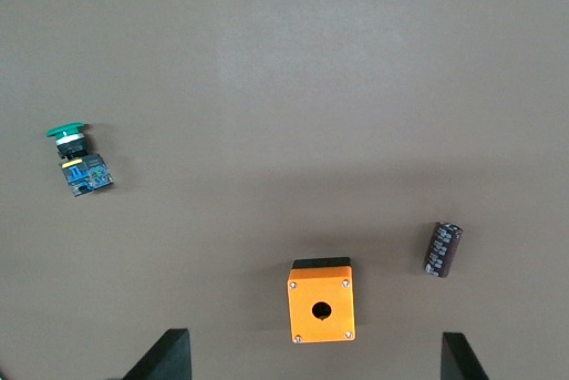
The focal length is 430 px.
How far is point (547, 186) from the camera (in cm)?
52.4
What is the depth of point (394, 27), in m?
0.483
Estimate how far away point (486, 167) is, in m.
0.518
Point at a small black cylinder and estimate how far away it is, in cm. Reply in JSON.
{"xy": [443, 250], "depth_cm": 50.9}
